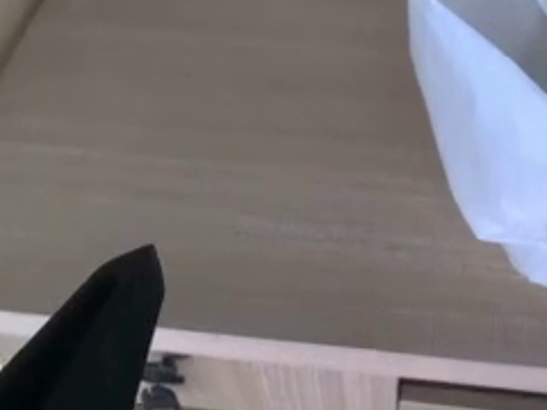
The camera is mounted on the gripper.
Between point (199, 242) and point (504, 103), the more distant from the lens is point (199, 242).
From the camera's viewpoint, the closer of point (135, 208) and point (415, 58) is point (415, 58).
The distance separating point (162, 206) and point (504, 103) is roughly nine inches.
